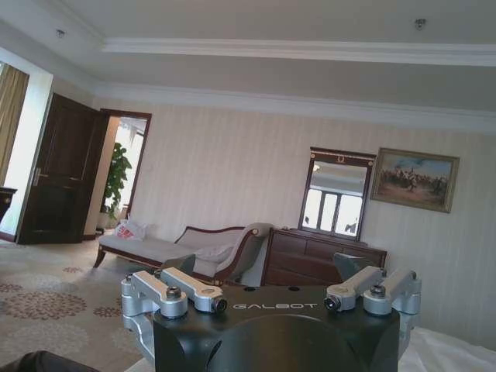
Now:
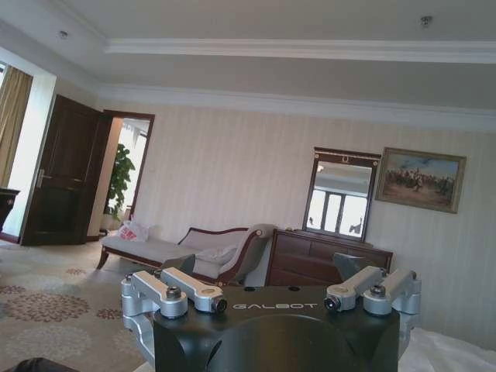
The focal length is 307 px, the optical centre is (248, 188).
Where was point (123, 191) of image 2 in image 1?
[120, 190]
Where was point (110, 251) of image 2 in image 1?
[107, 250]
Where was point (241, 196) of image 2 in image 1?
[237, 195]
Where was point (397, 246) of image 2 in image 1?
[392, 245]
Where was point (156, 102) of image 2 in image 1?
[154, 101]
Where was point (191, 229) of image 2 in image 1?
[187, 227]
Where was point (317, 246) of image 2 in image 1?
[313, 245]
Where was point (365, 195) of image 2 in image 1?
[360, 195]
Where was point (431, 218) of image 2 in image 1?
[425, 218]
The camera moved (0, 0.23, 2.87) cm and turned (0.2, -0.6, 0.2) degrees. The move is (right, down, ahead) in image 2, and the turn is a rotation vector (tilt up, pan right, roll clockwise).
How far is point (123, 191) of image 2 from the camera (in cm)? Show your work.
Match in image 1: (120, 190)
Lens distortion: small
Corrected for the turn = (120, 190) rotated by (-0.2, 0.6, -0.2) degrees = (124, 192)
Shift in x = 124 - 123 = 1 px, too small to triangulate
Depth by eye ~ 550.9 cm
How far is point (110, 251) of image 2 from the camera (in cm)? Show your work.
Match in image 1: (107, 250)
Lens distortion: small
Corrected for the turn = (107, 250) rotated by (-0.2, 0.6, -0.2) degrees = (111, 251)
Shift in x = 111 - 110 = 1 px, too small to triangulate
Depth by eye ~ 354.1 cm
